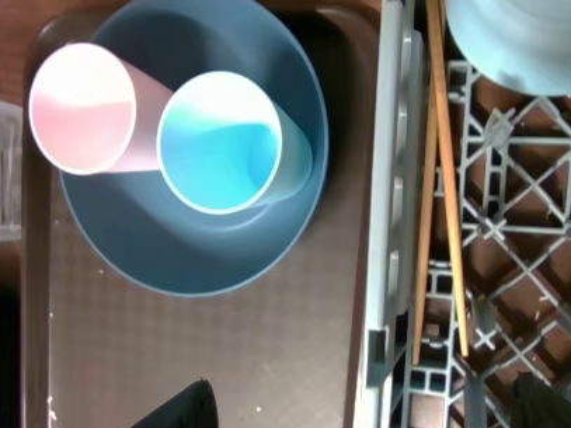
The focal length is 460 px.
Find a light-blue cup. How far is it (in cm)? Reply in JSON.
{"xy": [233, 145], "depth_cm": 31.5}
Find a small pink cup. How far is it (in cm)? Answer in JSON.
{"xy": [98, 100], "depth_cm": 27.2}
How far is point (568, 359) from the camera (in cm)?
29.7
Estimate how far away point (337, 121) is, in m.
0.323
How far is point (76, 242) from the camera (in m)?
0.383
